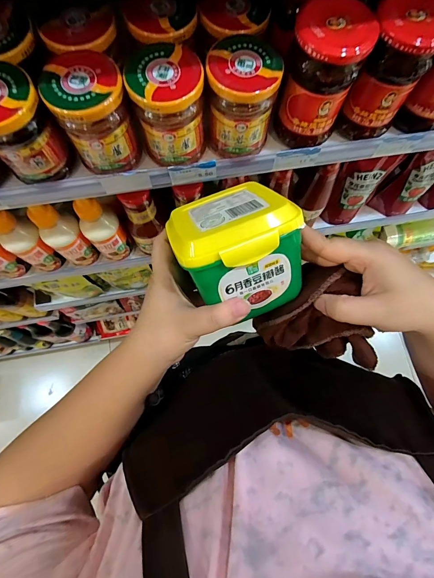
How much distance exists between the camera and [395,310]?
0.226 m

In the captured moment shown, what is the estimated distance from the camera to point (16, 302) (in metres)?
0.723

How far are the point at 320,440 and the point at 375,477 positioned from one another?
0.039 metres

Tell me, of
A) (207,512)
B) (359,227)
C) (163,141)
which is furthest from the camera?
(359,227)

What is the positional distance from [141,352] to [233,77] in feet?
0.789

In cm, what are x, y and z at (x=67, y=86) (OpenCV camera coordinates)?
(-11.9, -16.3, 25.2)

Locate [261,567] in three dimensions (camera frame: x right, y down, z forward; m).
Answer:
(0.022, 0.138, 0.156)

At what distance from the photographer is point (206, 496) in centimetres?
18.8

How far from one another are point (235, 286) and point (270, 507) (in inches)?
5.45

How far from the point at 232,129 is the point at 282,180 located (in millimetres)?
131

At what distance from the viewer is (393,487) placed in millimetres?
174

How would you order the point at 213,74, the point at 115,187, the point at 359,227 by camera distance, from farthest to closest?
the point at 359,227
the point at 115,187
the point at 213,74

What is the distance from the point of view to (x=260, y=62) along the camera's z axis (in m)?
0.261

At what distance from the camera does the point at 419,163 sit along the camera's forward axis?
1.492ft

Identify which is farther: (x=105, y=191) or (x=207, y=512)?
(x=105, y=191)

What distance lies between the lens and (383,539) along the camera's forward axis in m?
0.156

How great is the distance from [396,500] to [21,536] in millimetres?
243

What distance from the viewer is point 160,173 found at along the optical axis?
33.1 cm

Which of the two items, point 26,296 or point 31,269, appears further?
point 26,296

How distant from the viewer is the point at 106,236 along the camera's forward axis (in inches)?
18.10

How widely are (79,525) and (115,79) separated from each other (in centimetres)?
34.6

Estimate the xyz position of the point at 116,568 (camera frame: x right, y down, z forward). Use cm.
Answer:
(-5.4, 15.0, 17.0)

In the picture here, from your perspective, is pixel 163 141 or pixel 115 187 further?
pixel 115 187
